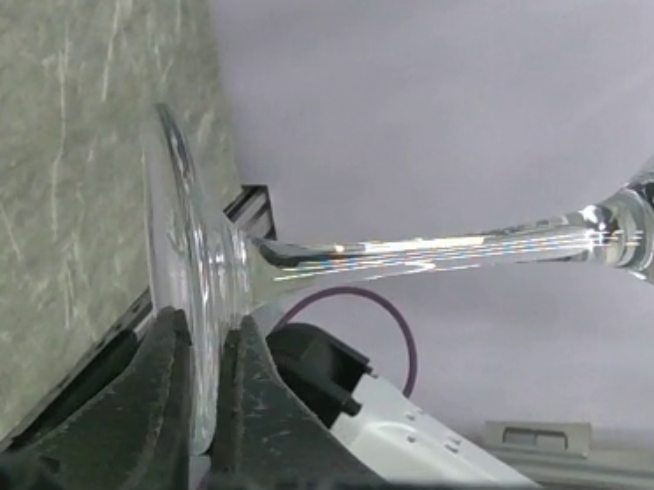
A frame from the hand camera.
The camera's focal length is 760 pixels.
### Work out whether the spot at (x=32, y=39) or the spot at (x=173, y=48) is the more distant one.
spot at (x=173, y=48)

### Which would the camera see as farther away: the spot at (x=356, y=294) or the spot at (x=76, y=446)?
spot at (x=356, y=294)

### From where this photo was taken, how far away is the spot at (x=310, y=180)? In inches, please. Just the number.
29.0

### Depth to the spot at (x=331, y=158), please. In inches, please. Just the number.
28.4

### Not the pixel distance, the real one: how far is the spot at (x=396, y=43) from the spot at (x=331, y=158)? In inches, please. Just the number.
4.9

